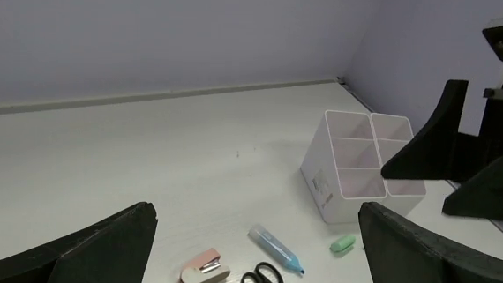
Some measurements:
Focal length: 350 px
depth of the blue marker seen at x=259, y=234 - 20.7 in
